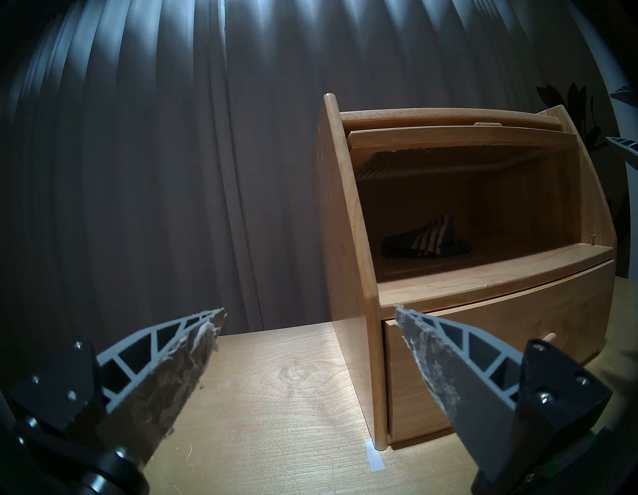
**Question:** I'd like the distance from the camera to point (437, 233). No need to be exact. Say it as you would aloud.
**Answer:** Three hundred seventy-three millimetres.

**Question:** I'd like the distance from the camera to point (452, 440). No need to be exact. Say it as you would aloud.
**Answer:** Two hundred twenty-one millimetres.

**Question:** I'd like the distance from the camera to point (237, 96). No need to be exact. Say it as you would aloud.
**Answer:** One thousand twenty-eight millimetres.

